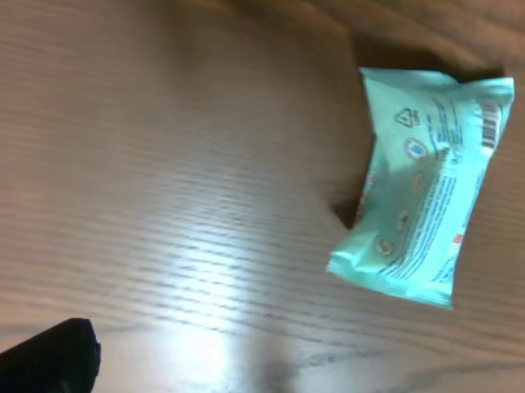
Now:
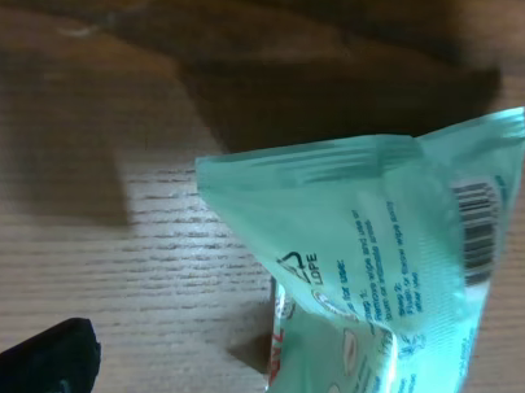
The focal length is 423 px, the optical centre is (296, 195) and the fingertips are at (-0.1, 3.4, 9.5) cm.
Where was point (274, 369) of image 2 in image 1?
[358, 219]
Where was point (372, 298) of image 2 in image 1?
[442, 132]
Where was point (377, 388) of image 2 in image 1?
[438, 180]
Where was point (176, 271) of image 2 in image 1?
[315, 148]
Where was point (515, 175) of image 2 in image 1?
[506, 108]
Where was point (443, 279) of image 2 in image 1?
[473, 135]
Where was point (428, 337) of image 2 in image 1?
[464, 159]
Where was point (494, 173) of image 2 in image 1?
[498, 102]
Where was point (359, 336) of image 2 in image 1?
[425, 166]
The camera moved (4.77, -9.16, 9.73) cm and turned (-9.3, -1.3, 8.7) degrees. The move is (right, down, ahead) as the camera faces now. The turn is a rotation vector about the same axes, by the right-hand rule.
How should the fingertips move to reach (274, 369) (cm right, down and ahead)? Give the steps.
Match in image 1: (358, 219)
Lens distortion: small
Without the rotation = (358, 219) rotated by (9.3, 1.3, -8.7) degrees = (366, 140)
Shift in y = 140 − 369 = -229 px
Pixels from centre = 140 − 195 = -55 px
Depth = (focal length × move down − pixels from centre × move ahead) ÷ shift = (423 × (-9.16) − (-55) × 9.73) ÷ (-229) = (-3874.68 − (-535.15)) ÷ (-229) = -3339.53 ÷ (-229) = 14.6 cm
Right of the camera = (x − centre x) × depth ÷ focal length = (274 − 296) × 14.6 ÷ 423 = -0.8 cm
Down from the camera = (y − centre y) × depth ÷ focal length = (369 − 195) × 14.6 ÷ 423 = 6.0 cm
Offset = (right, down, depth) − fingertips = (-0.8, 6.0, 14.6) − (-0.1, 3.4, 9.5) = (-0.7, 2.6, 5.1) cm
If I closed now, would that point be between the fingertips? no
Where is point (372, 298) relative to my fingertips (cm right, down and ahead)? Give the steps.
Match in image 1: (442, 132)
Lens distortion: small
Without the rotation = (442, 132) rotated by (9.3, 1.3, -8.7) degrees = (442, 35)
Shift in y = 35 − 298 = -263 px
Pixels from centre = 35 − 195 = -160 px
Depth = (focal length × move down − pixels from centre × move ahead) ÷ shift = (423 × (-9.16) − (-160) × 9.73) ÷ (-263) = (-3874.68 − (-1556.8)) ÷ (-263) = -2317.88 ÷ (-263) = 8.8 cm
Right of the camera = (x − centre x) × depth ÷ focal length = (372 − 296) × 8.8 ÷ 423 = 1.6 cm
Down from the camera = (y − centre y) × depth ÷ focal length = (298 − 195) × 8.8 ÷ 423 = 2.1 cm
Offset = (right, down, depth) − fingertips = (1.6, 2.1, 8.8) − (-0.1, 3.4, 9.5) = (1.7, -1.3, -0.7) cm
If I closed now, would that point be between the fingertips? maybe
